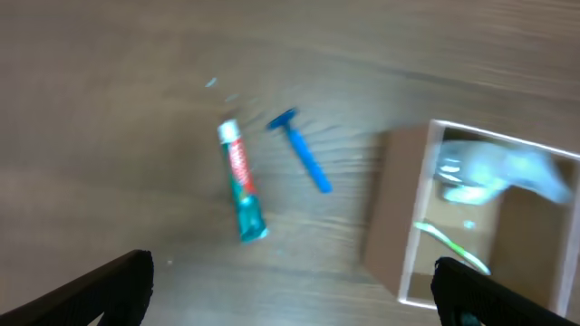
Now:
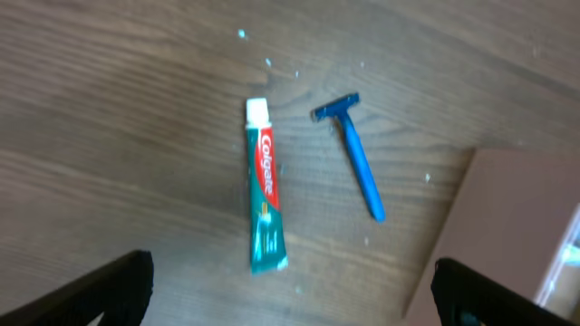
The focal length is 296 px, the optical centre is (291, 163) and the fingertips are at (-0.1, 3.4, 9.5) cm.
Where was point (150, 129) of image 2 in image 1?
[157, 151]
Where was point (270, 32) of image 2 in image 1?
[232, 76]
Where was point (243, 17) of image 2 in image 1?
[211, 70]
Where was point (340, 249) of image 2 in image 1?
[303, 218]
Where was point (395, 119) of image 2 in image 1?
[326, 120]
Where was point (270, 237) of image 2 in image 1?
[251, 216]
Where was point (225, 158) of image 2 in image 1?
[211, 166]
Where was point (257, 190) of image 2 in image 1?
[235, 184]
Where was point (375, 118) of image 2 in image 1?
[311, 122]
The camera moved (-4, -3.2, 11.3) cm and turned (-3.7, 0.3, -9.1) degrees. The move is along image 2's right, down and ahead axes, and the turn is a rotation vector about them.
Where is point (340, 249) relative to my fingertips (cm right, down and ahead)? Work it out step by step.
Same point in image 1: (303, 218)
Lens distortion: small
With the camera's turn undone = (303, 218) rotated by (3.7, -0.3, 9.1) degrees = (294, 200)
Parallax in y = 200 - 249 = -49 px
Pixels from centre = 200 - 163 = 37 px
Depth = (focal length × move down - pixels from centre × move ahead) / parallax = (296 × (-3.2) - 37 × 11.3) / (-49) = (-947.2 - 418.1) / (-49) = -1365.3 / (-49) = 27.9 cm
Right of the camera = (x - centre x) × depth / focal length = (340 - 291) × 27.9 / 296 = 4.6 cm
Down from the camera = (y - centre y) × depth / focal length = (249 - 163) × 27.9 / 296 = 8.1 cm
Offset = (right, down, depth) - fingertips = (4.6, 8.1, 27.9) - (-0.1, 3.4, 9.5) = (4.7, 4.7, 18.4) cm
Would the fingertips close on that exact spot? no
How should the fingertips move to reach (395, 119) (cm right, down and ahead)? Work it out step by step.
Same point in image 1: (326, 120)
Lens distortion: small
With the camera's turn undone = (326, 120) rotated by (3.7, -0.3, 9.1) degrees = (333, 106)
Parallax in x = 333 - 395 = -62 px
Pixels from centre = 333 - 291 = 42 px
Depth = (focal length × move right - pixels from centre × move ahead) / parallax = (296 × (-4) - 42 × 11.3) / (-62) = (-1184 - 474.6) / (-62) = -1658.6 / (-62) = 26.8 cm
Right of the camera = (x - centre x) × depth / focal length = (395 - 291) × 26.8 / 296 = 9.4 cm
Down from the camera = (y - centre y) × depth / focal length = (119 - 163) × 26.8 / 296 = -4.0 cm
Offset = (right, down, depth) - fingertips = (9.4, -4.0, 26.8) - (-0.1, 3.4, 9.5) = (9.5, -7.4, 17.3) cm
Would the fingertips close on that exact spot? no
